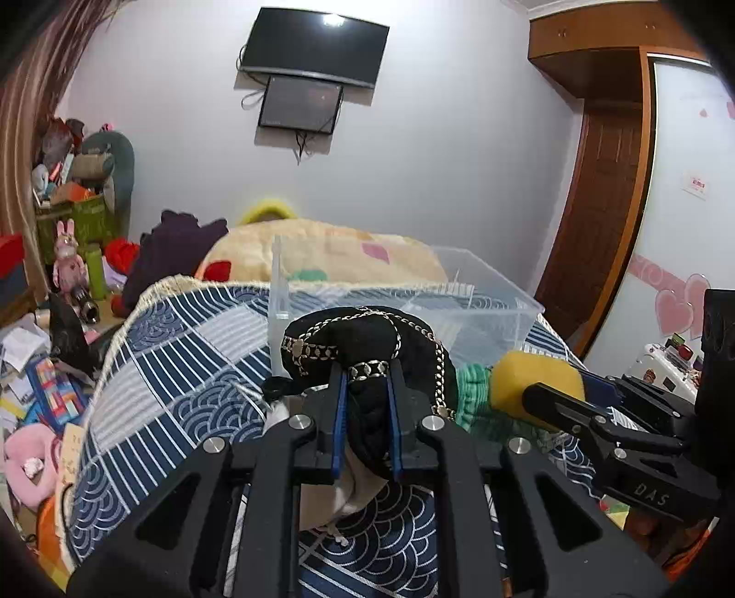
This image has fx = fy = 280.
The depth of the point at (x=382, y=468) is ninety-six millimetres.
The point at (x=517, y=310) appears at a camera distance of two hundred thirty-two millimetres.
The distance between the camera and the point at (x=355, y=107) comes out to one thousand two hundred eighty-nine millimetres.
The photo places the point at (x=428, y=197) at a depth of one thousand six hundred forty-five millimetres.
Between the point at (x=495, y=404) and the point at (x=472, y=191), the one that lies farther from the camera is the point at (x=472, y=191).
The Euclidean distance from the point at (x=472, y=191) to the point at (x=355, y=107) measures nine hundred seventeen millimetres.
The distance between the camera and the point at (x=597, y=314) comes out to one thousand fifty-eight millimetres.
